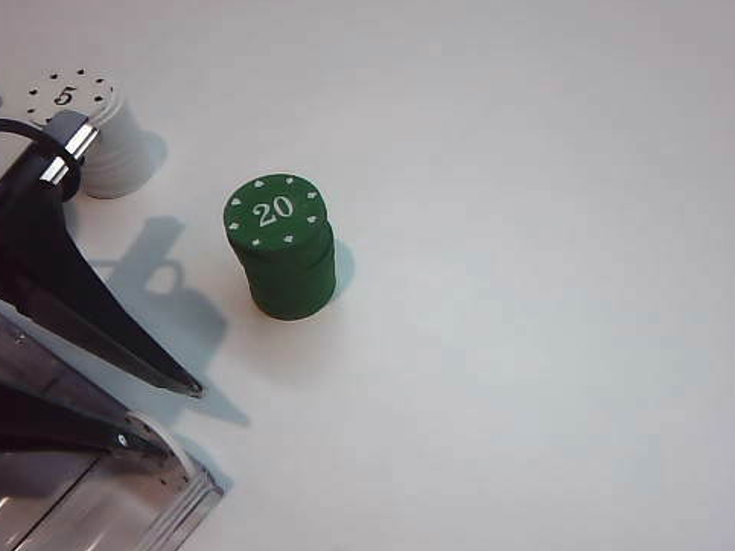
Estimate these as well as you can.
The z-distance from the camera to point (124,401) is 29.1 cm.
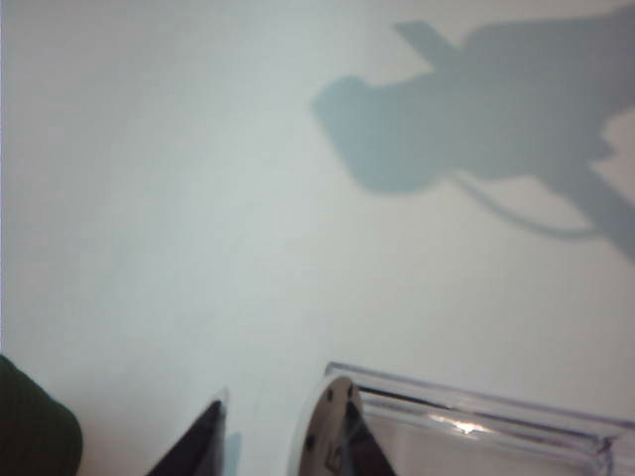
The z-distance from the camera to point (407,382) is 13.9 cm.
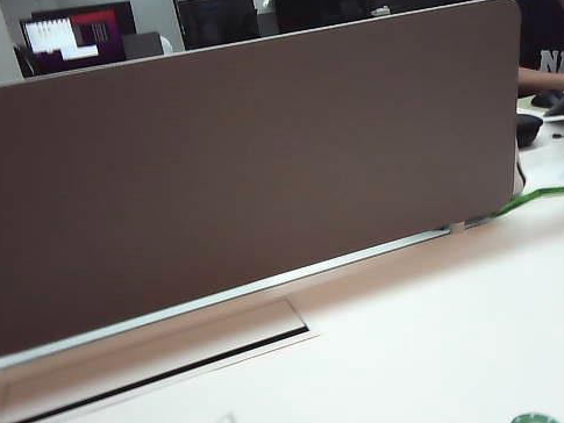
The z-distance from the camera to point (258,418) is 52.8 cm.
